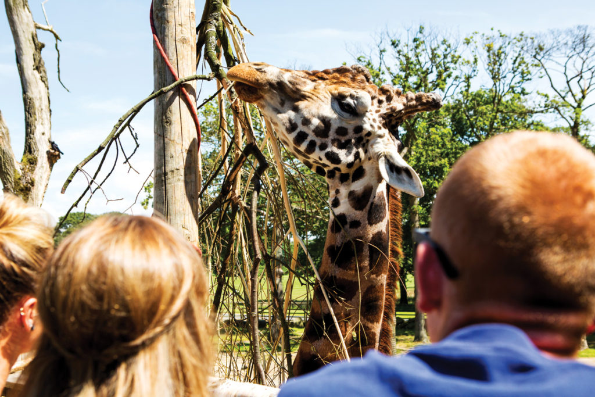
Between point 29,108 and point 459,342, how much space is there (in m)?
3.27

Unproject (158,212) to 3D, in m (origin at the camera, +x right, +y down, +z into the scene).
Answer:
(-0.61, 0.06, 2.27)

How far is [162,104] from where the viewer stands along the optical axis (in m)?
2.32

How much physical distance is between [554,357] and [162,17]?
2.11m

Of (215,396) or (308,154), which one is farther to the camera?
(308,154)

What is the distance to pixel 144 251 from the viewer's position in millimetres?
1108

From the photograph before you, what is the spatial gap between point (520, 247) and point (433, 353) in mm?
241

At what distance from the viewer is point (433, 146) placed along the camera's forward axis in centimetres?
1948

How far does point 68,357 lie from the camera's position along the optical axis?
108cm

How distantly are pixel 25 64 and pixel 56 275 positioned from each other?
2822mm

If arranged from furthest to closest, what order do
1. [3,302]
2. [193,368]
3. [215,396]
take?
[215,396]
[3,302]
[193,368]

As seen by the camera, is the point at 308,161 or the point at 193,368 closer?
the point at 193,368

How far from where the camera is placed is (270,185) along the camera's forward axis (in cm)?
311

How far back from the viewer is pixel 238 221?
3.04 metres

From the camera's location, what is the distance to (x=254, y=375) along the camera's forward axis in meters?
2.81

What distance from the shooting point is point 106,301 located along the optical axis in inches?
40.8

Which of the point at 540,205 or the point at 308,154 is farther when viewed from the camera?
the point at 308,154

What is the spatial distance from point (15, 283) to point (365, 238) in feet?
6.16

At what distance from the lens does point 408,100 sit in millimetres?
3139

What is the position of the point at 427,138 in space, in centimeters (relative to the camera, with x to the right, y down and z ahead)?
(494, -227, 1962)

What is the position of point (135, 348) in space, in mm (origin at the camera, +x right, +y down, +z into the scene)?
(-335, 309, 1068)

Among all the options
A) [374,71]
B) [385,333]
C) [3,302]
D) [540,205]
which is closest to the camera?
[540,205]

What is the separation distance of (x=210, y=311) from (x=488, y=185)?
2118 millimetres
